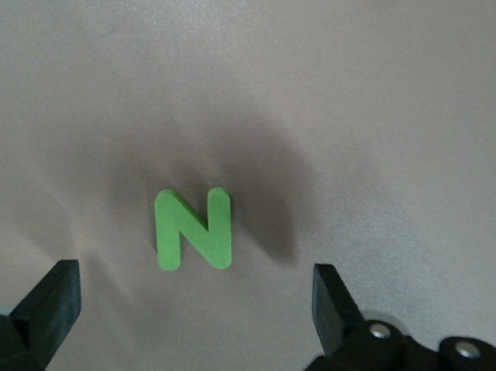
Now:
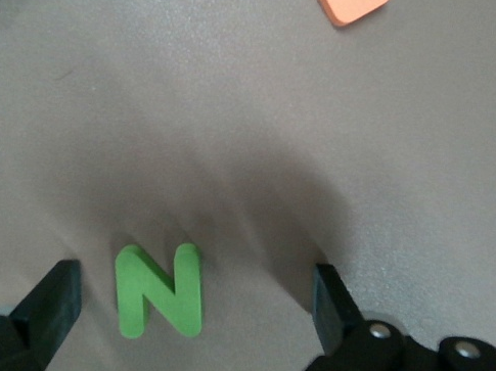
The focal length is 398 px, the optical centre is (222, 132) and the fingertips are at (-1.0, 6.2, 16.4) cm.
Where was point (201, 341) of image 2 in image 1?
[230, 275]
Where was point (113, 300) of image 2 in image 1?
[151, 239]
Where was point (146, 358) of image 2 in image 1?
[181, 289]
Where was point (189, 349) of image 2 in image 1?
[219, 282]
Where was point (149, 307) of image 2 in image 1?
[185, 242]
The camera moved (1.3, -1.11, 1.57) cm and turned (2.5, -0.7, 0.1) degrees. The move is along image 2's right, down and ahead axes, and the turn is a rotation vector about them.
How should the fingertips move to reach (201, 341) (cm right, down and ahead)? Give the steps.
Match in image 1: (230, 275)
Lens distortion: small
With the camera's turn undone = (230, 275) rotated by (-2.5, 0.7, -0.1) degrees = (235, 295)
Disparity in y = 295 − 341 = -46 px
Pixels from centre = 295 − 132 = 163 px
Depth = (focal length × move down − pixels from centre × move ahead) / disparity = (398 × (-1.11) − 163 × 1.57) / (-46) = (-441.78 − 255.91) / (-46) = -697.69 / (-46) = 15.2 cm
Right of the camera = (x − centre x) × depth / focal length = (201 − 222) × 15.2 / 398 = -0.8 cm
Down from the camera = (y − centre y) × depth / focal length = (341 − 132) × 15.2 / 398 = 8.0 cm
From the fingertips = (right, down, depth) − fingertips = (-0.8, 8.0, 15.2) − (-1.0, 6.2, 16.4) = (0.2, 1.8, -1.2) cm
If I closed now, would that point be between the fingertips? maybe
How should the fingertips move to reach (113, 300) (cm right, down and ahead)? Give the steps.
Match in image 1: (151, 239)
Lens distortion: small
With the camera's turn undone = (151, 239) rotated by (-2.5, 0.7, -0.1) degrees = (155, 258)
Disparity in x = 155 − 113 = 42 px
Pixels from centre = 155 − 222 = -67 px
Depth = (focal length × move right − pixels from centre × move ahead) / disparity = (398 × 1.3 − (-67) × 1.57) / 42 = (517.4 − (-105.19)) / 42 = 622.59 / 42 = 14.8 cm
Right of the camera = (x − centre x) × depth / focal length = (113 − 222) × 14.8 / 398 = -4.1 cm
Down from the camera = (y − centre y) × depth / focal length = (300 − 132) × 14.8 / 398 = 6.2 cm
From the fingertips = (right, down, depth) − fingertips = (-4.1, 6.2, 14.8) − (-1.0, 6.2, 16.4) = (-3.1, 0.0, -1.6) cm
If I closed now, would that point be between the fingertips? maybe
